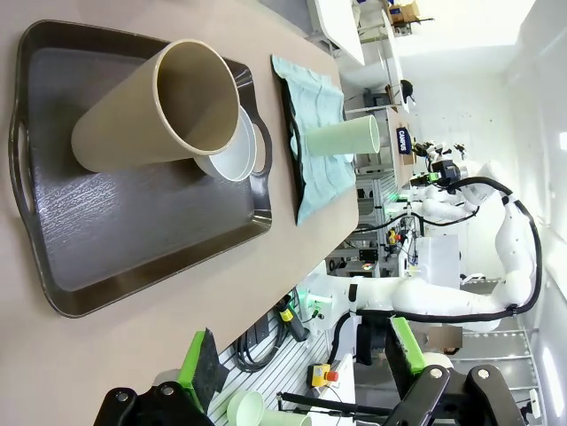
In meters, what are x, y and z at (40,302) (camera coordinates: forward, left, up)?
(0.232, 0.226, -0.078)

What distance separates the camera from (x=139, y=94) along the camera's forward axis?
182mm

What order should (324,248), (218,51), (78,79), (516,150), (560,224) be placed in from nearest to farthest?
(78,79) → (218,51) → (324,248) → (560,224) → (516,150)

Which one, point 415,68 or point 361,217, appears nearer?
point 361,217

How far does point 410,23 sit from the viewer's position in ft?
11.498

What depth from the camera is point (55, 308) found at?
0.740 ft

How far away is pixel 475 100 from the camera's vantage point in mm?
3884

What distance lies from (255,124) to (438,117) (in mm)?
4594

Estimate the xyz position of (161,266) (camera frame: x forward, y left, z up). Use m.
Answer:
(0.354, 0.141, -0.056)

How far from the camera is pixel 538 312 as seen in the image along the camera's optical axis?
3.236m

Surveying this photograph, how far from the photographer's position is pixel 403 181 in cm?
239.4

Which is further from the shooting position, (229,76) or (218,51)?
(218,51)

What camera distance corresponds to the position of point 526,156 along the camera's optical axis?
3.518 meters

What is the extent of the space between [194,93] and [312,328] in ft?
3.005

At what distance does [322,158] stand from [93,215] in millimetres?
628

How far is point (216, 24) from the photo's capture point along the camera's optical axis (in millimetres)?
469

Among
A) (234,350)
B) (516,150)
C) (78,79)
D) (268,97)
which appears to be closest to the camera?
(78,79)

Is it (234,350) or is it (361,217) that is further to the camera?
(361,217)

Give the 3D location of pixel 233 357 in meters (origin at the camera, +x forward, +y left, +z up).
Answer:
(0.703, 0.116, -0.324)

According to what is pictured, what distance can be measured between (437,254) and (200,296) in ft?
7.929

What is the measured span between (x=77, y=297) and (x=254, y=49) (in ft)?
1.754

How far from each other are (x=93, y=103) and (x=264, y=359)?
0.741 m

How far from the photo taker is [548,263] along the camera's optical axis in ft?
9.919
